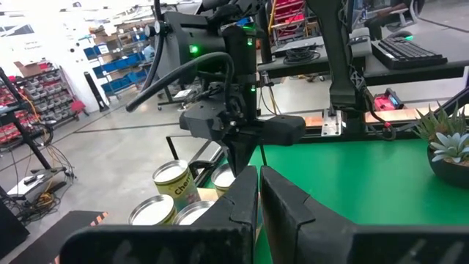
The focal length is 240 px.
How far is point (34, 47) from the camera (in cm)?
468.1
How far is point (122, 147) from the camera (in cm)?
332.0
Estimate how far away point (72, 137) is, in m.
4.314
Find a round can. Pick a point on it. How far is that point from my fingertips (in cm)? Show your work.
Where the fingertips would meet: pixel (258, 175), depth ≈ 11.0 cm
Round can: pixel (223, 178), depth ≈ 37.1 cm
Forward = object depth − fingertip depth = 37.1 − 11.0 = 26.1 cm
Right of the fingertips ≈ -3.0 cm
Down from the fingertips ≈ 5.0 cm
Distance = √(forward² + right² + down²) = √(26.1² + (-3.0)² + 5.0²) = 26.7 cm
